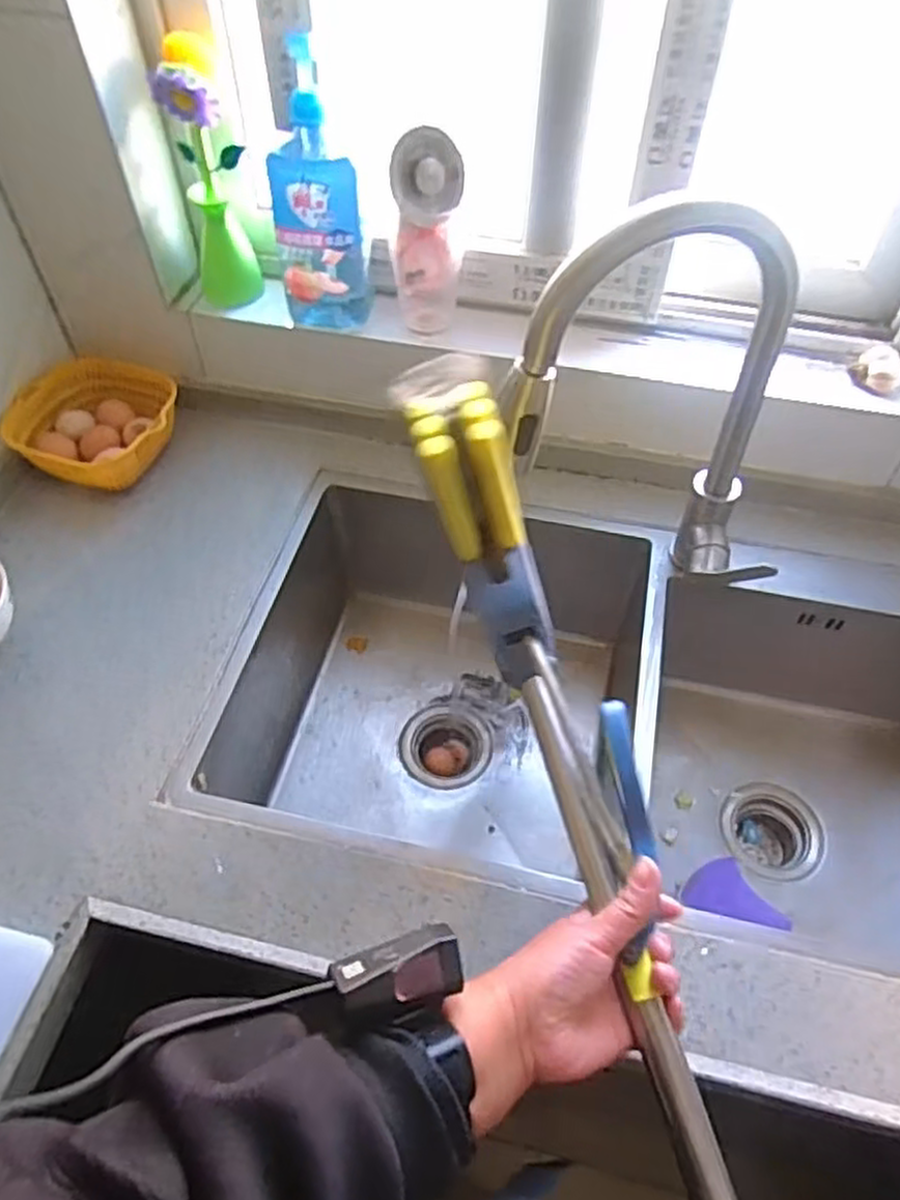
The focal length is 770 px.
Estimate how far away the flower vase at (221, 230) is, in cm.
79.8
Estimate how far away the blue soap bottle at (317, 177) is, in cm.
76.3
